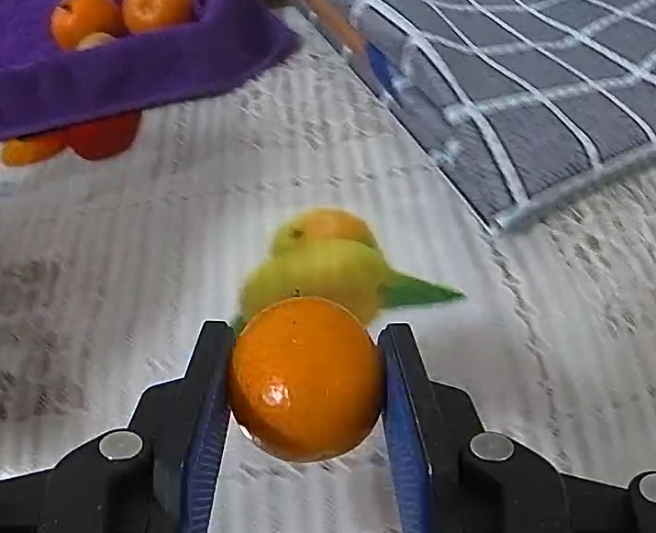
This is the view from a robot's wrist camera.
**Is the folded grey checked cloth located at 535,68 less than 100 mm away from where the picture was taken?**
No

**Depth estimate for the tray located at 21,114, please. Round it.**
10 in

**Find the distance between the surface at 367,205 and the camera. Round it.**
9 in

